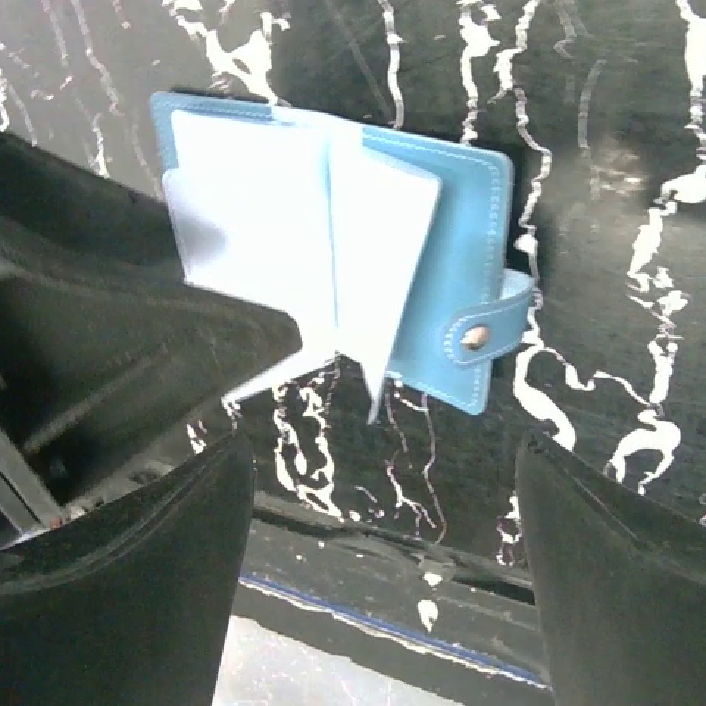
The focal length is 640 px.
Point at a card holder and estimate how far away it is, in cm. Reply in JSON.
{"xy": [340, 214], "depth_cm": 24.2}
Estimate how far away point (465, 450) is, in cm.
29.7
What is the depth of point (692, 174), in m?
0.19
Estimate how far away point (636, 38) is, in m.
0.18
